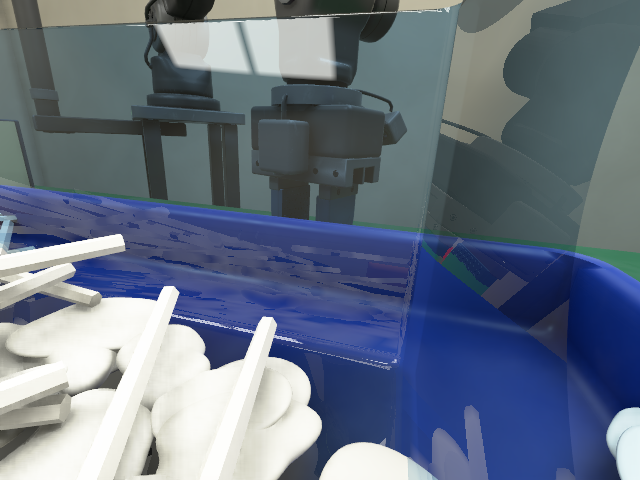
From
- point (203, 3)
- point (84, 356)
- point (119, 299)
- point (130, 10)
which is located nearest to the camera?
point (84, 356)

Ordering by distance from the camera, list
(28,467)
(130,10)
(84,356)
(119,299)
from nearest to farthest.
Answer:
(28,467) → (84,356) → (119,299) → (130,10)

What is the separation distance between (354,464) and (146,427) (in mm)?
49

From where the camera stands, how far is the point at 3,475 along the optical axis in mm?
63

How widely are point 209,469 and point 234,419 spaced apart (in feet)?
0.033

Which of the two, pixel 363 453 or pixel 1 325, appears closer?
pixel 363 453

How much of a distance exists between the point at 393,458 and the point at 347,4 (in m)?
0.249

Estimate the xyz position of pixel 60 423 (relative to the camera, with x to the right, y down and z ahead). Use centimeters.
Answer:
(-5.9, 4.2, 7.1)

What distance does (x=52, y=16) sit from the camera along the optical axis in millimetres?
1541

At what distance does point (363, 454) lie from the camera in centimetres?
6.9

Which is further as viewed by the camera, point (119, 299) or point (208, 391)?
point (119, 299)

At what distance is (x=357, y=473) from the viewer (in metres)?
0.064

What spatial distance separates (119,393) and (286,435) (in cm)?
3.8

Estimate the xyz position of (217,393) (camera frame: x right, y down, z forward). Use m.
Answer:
(-0.027, 0.040, 0.081)

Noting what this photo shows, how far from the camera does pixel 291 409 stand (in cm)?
8.0

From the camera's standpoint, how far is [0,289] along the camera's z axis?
9.1 cm

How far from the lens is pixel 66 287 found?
0.117 metres

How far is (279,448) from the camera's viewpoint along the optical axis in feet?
0.228

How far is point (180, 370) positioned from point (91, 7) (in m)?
2.073

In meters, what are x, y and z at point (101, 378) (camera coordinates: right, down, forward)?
(-0.063, 0.040, 0.090)

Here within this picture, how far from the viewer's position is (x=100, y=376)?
9.0 centimetres

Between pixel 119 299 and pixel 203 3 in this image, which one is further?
pixel 203 3
